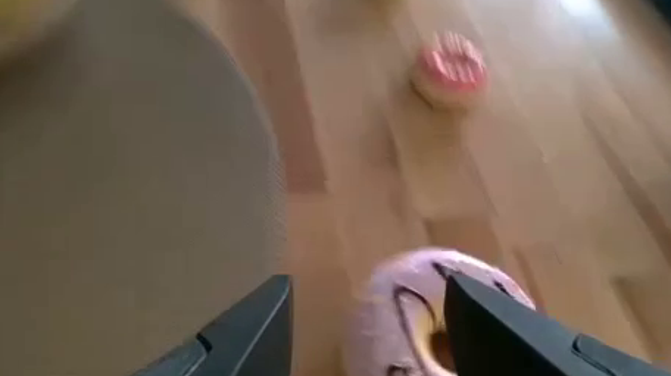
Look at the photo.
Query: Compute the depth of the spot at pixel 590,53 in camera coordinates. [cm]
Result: 36.2 cm.
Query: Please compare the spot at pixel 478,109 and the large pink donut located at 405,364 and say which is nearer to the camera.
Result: The large pink donut located at 405,364.
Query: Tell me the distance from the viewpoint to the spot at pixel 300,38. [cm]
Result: 31.6 cm.
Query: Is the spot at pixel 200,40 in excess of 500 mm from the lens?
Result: No.
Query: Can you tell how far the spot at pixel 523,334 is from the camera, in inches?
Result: 2.9 in.
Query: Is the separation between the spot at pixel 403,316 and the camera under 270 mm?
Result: Yes.
